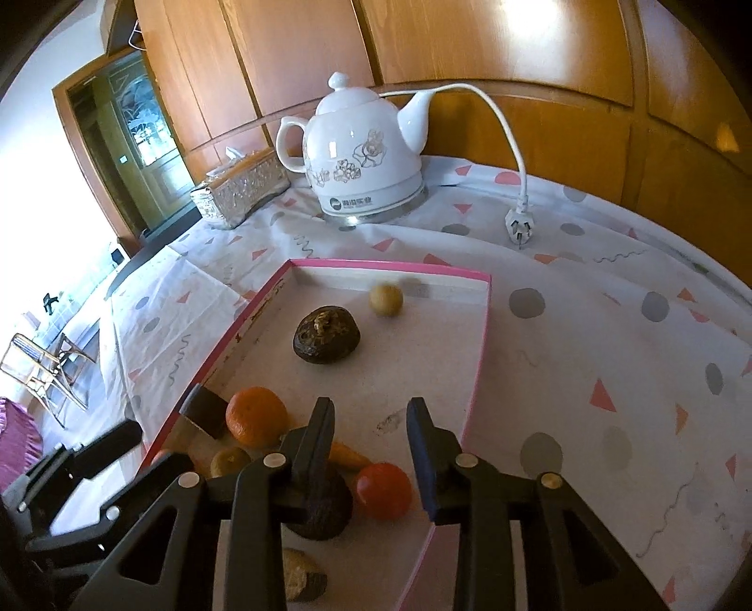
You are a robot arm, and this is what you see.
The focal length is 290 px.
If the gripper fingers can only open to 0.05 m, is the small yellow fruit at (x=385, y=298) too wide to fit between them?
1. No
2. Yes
1. No

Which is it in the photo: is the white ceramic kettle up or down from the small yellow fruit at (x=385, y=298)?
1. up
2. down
1. up

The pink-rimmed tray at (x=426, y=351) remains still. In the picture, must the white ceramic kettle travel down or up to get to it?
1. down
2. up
1. down

